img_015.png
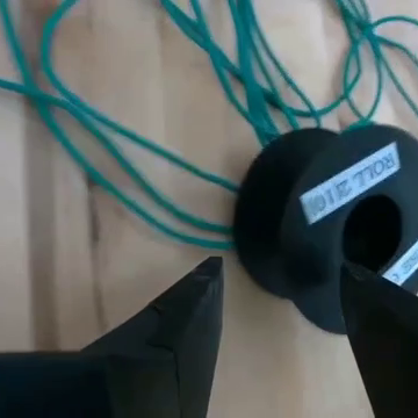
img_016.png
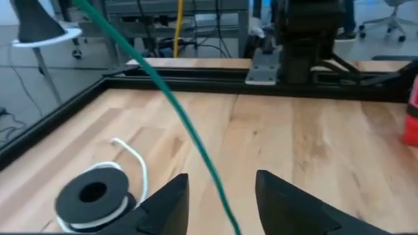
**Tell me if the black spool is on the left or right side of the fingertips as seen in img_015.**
Right

